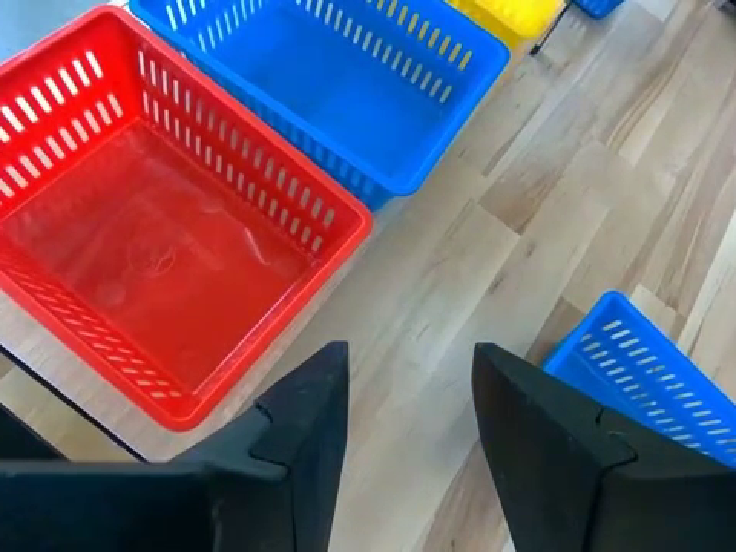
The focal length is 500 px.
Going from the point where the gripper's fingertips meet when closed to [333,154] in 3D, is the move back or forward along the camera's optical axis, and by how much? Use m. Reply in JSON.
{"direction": "forward", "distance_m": 0.109}

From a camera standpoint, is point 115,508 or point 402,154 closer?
point 115,508

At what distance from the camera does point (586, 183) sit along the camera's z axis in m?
0.378

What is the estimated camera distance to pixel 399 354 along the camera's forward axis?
0.989 ft

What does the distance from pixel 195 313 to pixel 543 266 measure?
0.231 meters

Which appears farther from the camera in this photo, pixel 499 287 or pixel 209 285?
pixel 499 287

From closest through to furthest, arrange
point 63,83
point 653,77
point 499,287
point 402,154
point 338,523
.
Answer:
1. point 63,83
2. point 338,523
3. point 402,154
4. point 499,287
5. point 653,77

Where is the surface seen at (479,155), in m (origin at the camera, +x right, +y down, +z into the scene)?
(0.082, -0.088, 0.364)

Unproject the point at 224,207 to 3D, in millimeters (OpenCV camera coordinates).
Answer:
(-75, -36, 262)

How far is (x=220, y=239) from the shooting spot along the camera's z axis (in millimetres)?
257

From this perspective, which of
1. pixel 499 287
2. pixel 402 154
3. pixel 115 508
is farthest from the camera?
pixel 499 287

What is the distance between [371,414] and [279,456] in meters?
0.235

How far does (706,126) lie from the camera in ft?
1.398

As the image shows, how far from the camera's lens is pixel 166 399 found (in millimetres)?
184

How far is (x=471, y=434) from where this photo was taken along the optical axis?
294mm

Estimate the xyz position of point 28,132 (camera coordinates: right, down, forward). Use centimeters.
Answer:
(-15.1, -6.4, 22.2)

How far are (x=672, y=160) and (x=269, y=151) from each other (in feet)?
1.150

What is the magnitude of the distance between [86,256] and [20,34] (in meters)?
0.181

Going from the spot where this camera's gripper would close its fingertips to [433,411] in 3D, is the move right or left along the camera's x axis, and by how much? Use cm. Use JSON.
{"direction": "right", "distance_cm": 2.7}

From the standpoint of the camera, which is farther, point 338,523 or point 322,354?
point 338,523

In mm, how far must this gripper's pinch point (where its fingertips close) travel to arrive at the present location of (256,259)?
166

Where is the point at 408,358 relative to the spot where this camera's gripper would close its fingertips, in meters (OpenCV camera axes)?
(0.013, 0.030, 0.193)

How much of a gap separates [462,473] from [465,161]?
0.693 feet

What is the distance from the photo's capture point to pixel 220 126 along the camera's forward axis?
0.230 m

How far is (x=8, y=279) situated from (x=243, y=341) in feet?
0.328

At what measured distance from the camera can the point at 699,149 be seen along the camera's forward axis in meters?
0.415

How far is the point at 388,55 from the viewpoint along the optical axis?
30.8 cm
